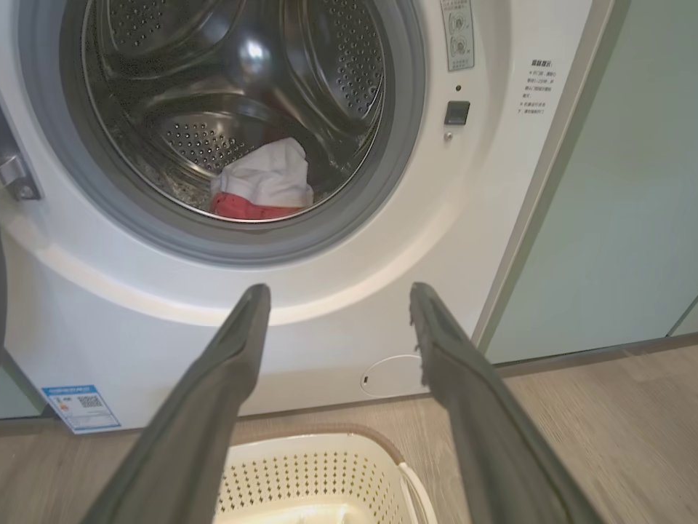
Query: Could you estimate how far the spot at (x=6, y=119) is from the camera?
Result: 26.9 cm
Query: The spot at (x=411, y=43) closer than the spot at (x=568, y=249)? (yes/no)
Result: yes
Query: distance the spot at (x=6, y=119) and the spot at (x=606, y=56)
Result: 52.5 cm
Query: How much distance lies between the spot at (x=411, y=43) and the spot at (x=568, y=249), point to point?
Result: 33.9 cm
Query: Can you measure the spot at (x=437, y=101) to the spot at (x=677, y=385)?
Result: 78.4 cm
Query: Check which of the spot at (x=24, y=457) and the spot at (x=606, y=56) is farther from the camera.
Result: the spot at (x=24, y=457)
